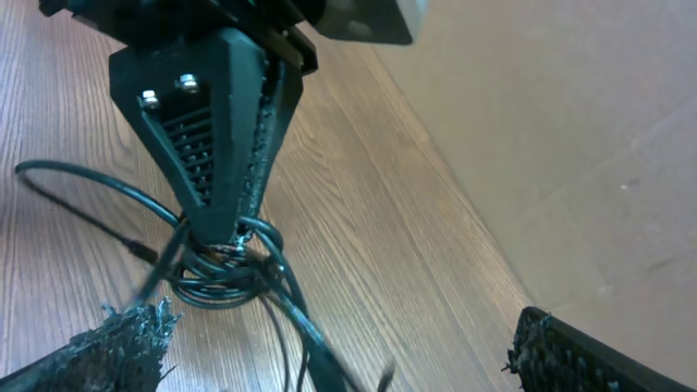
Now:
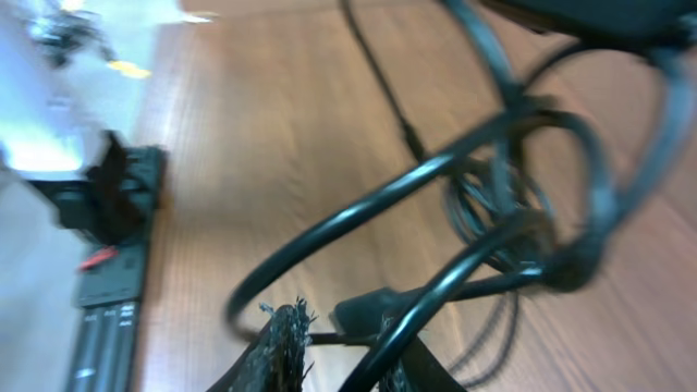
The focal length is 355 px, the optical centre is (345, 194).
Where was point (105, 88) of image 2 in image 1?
out of view
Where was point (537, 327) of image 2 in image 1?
[366, 301]
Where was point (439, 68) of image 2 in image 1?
hidden
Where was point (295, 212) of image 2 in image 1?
[129, 206]
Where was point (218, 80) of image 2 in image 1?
[19, 42]
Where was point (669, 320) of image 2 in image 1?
[458, 284]
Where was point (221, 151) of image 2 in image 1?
[26, 134]
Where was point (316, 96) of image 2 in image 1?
hidden
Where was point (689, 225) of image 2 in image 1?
[476, 210]
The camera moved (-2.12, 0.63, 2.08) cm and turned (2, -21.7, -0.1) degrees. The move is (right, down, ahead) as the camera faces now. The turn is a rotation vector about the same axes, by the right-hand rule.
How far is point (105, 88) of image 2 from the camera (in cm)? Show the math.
Match in image 1: out of view, so can't triangulate
Depth by eye ≈ 64.9 cm
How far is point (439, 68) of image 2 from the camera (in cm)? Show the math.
Match in image 1: hidden, so can't triangulate
Depth by eye ≈ 70.4 cm
